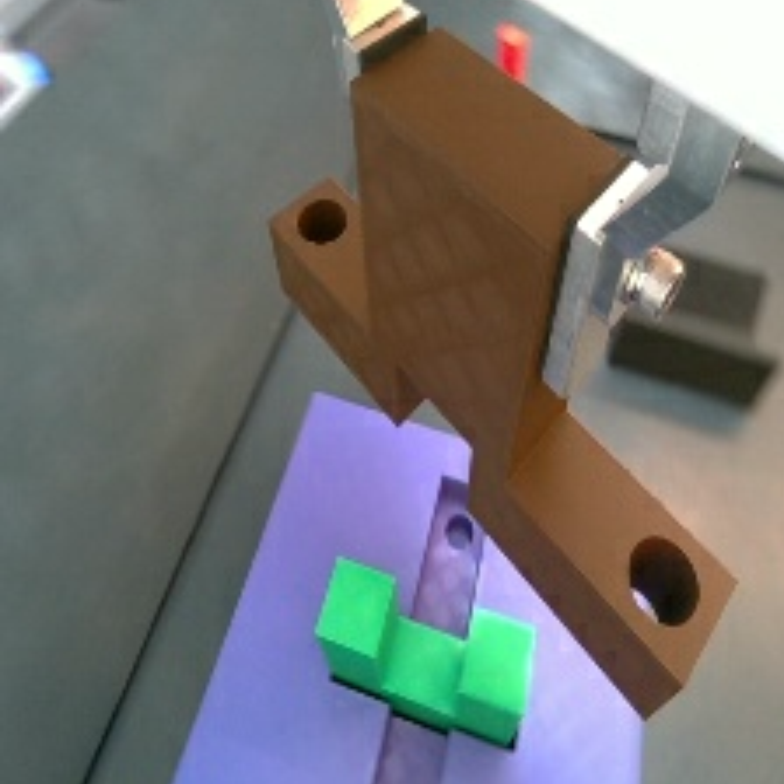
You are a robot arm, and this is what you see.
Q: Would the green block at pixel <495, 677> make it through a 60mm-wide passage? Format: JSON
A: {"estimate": true}
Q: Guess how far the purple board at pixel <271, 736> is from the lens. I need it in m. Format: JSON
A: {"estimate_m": 0.286}
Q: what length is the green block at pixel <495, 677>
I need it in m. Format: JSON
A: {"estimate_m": 0.055}
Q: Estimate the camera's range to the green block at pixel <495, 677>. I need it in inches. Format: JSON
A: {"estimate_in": 9.8}
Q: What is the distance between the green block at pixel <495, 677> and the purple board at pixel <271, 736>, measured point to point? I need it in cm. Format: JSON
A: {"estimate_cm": 12.6}
